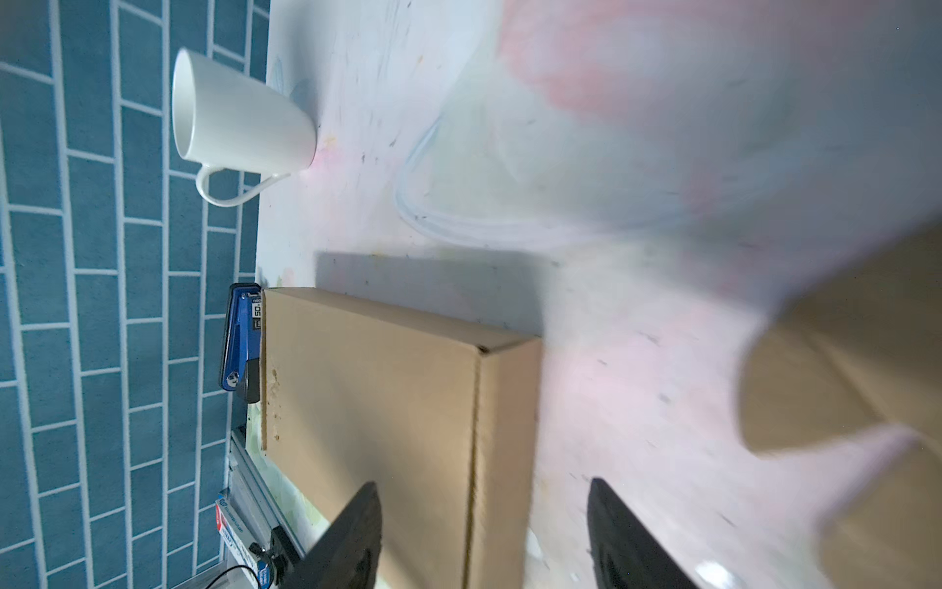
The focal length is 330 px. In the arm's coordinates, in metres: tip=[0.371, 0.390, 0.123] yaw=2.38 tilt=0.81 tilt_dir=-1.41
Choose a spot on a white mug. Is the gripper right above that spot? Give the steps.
White mug: at (239, 116)
Going straight down, the gripper lands at: (603, 407)
Gap right in the picture ~ -0.284 m
Gap up in the picture ~ 0.203 m
Picture right, in the arm's axes = (cos(yaw), sin(yaw)) = (cos(2.38), sin(2.38)) = (-0.724, 0.690)
Picture up, in the arm's axes = (-sin(yaw), cos(yaw)) = (-0.690, -0.724)
Move = gap right * picture right + gap up * picture up = -0.284 * (-0.724, 0.690) + 0.203 * (-0.690, -0.724) = (0.066, -0.343) m
Goal = tip + move = (0.371, 0.390) + (0.066, -0.343) = (0.437, 0.047) m
Length of the move = sqrt(0.066**2 + (-0.343)**2) = 0.349 m
Lined up (within 0.02 m)? 0.349 >= 0.02, so no
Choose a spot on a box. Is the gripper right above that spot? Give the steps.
Box: at (381, 398)
Going straight down, the gripper lands at: (603, 407)
Gap right in the picture ~ -0.115 m
Gap up in the picture ~ -0.004 m
Picture right, in the arm's axes = (cos(yaw), sin(yaw)) = (cos(2.38), sin(2.38)) = (-0.724, 0.690)
Picture up, in the arm's axes = (-sin(yaw), cos(yaw)) = (-0.690, -0.724)
Move = gap right * picture right + gap up * picture up = -0.115 * (-0.724, 0.690) + (-0.004) * (-0.690, -0.724) = (0.086, -0.076) m
Goal = tip + move = (0.371, 0.390) + (0.086, -0.076) = (0.457, 0.314) m
Length of the move = sqrt(0.086**2 + (-0.076)**2) = 0.115 m
Lined up (within 0.02 m)? 0.115 >= 0.02, so no
